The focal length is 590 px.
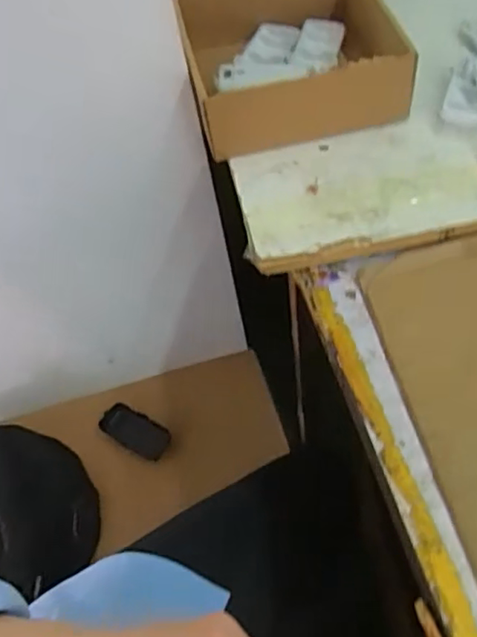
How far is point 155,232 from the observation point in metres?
0.733

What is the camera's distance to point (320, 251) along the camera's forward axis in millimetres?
526

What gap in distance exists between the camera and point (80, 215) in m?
0.697

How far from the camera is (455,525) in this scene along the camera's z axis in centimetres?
39.4

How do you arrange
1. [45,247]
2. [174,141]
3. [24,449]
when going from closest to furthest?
[174,141], [45,247], [24,449]

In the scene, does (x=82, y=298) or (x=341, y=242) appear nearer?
(x=341, y=242)

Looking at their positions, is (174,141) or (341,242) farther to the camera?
(174,141)

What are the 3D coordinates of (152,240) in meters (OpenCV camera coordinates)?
(-0.100, -0.090, 0.740)

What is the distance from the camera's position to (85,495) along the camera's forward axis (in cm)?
81.1

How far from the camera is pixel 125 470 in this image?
0.900 metres

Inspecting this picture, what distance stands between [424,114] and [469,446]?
1.180 ft

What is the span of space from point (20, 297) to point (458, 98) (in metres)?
0.541

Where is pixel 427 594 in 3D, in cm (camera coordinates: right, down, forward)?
(12.6, 18.4, 37.1)

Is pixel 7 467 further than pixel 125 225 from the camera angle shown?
Yes

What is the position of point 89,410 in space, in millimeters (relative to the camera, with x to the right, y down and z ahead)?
(-229, 145, 942)

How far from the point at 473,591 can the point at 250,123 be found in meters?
0.440

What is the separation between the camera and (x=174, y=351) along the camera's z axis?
0.911 m

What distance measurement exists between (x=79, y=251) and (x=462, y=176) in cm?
43.4

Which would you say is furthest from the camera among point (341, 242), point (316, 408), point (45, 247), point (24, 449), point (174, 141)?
point (24, 449)

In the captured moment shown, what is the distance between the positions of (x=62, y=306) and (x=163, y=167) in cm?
23.2

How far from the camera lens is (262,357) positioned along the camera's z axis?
95.0cm

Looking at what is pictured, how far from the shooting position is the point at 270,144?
60.0 cm

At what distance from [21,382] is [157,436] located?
0.203 metres
